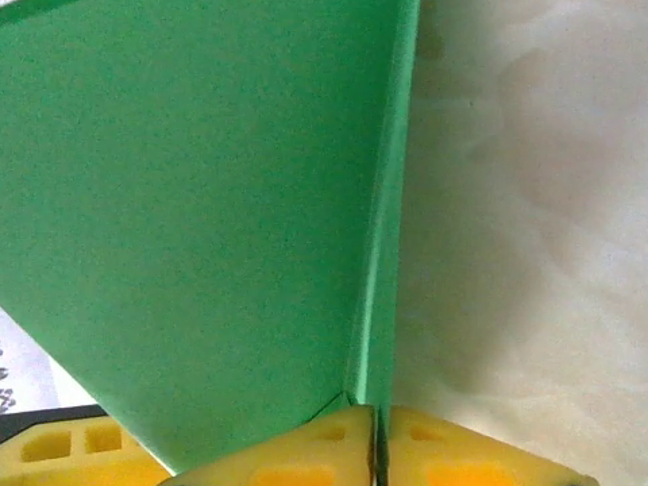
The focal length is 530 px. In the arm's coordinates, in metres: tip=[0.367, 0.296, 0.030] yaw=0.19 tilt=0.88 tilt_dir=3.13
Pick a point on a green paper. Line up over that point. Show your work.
Green paper: pixel (177, 123)
Going straight down, the gripper lands at: (448, 393)
Offset right in the picture ≈ -0.029 m
Offset up in the picture ≈ 0.052 m
Picture right, in the arm's axes = (cos(yaw), sin(yaw)) = (cos(0.19), sin(0.19)) = (0.982, 0.189)
Picture up, in the arm's axes = (-sin(yaw), cos(yaw)) = (-0.189, 0.982)
Move = offset right * picture right + offset up * picture up = -0.029 * (0.982, 0.189) + 0.052 * (-0.189, 0.982) = (-0.038, 0.046) m
Goal = tip + move = (0.367, 0.296) + (-0.038, 0.046) = (0.329, 0.342) m
Distance to move = sqrt((-0.038)^2 + 0.046^2) = 0.060 m
Lined up before moving (within 0.02 m)? 0.060 >= 0.02, so no
